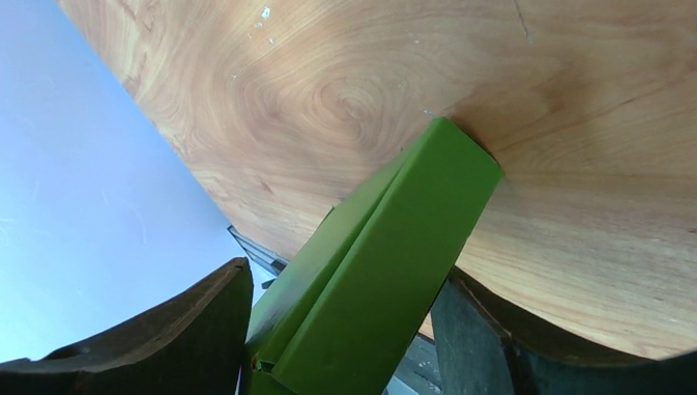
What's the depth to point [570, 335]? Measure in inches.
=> 3.2
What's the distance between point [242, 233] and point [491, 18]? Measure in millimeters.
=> 602
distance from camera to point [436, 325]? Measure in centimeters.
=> 12.8
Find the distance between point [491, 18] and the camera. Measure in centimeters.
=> 9.7
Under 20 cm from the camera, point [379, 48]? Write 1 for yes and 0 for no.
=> 1
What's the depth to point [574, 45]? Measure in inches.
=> 3.4
